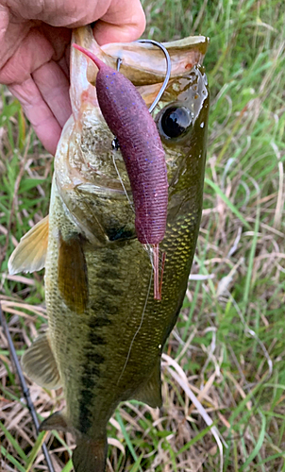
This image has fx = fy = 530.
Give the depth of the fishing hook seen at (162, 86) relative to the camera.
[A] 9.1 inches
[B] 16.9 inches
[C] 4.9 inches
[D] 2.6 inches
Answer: [A]
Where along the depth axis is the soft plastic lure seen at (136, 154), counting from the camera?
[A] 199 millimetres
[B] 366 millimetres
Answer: [A]
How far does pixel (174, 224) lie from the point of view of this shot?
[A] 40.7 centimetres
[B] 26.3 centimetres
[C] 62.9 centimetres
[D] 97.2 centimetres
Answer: [B]
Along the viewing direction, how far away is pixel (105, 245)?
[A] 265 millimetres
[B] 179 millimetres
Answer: [A]
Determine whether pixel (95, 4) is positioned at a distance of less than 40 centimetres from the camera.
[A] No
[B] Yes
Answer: [B]
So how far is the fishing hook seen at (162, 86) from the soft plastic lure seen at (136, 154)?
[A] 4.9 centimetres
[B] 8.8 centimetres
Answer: [A]
